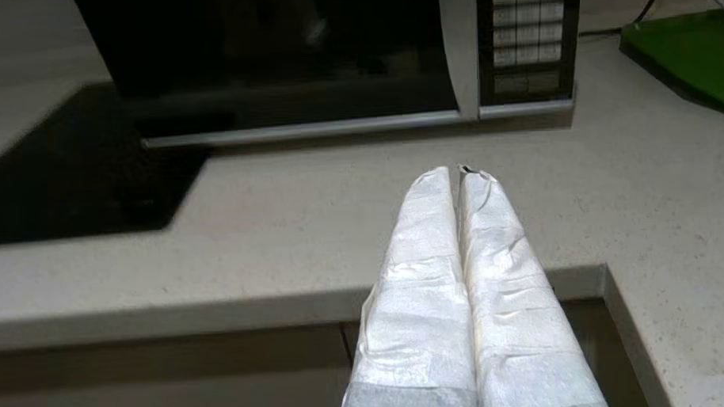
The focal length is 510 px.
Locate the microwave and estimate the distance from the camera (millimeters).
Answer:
(308, 29), 495 millimeters

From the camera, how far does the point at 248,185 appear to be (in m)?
0.549

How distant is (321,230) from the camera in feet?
1.542

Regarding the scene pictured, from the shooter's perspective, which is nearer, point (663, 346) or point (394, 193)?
point (663, 346)

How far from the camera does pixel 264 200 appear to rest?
520mm

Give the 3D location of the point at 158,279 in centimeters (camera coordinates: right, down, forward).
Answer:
(-17.4, 6.6, 45.1)

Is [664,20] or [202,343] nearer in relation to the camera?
[202,343]

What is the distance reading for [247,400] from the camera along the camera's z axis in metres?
0.539

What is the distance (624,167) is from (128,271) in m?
0.467

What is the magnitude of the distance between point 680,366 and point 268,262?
32.0 cm

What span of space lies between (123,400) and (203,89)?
33.7 cm

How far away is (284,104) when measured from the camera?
0.546 meters

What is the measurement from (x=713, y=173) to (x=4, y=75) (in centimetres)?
111.7

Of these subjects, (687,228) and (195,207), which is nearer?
(687,228)

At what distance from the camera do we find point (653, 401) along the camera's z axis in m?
0.309

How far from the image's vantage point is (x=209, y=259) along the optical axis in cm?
46.3

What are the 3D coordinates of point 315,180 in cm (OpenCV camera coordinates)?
(-4.7, -2.3, 53.5)

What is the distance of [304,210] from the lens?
1.631 ft
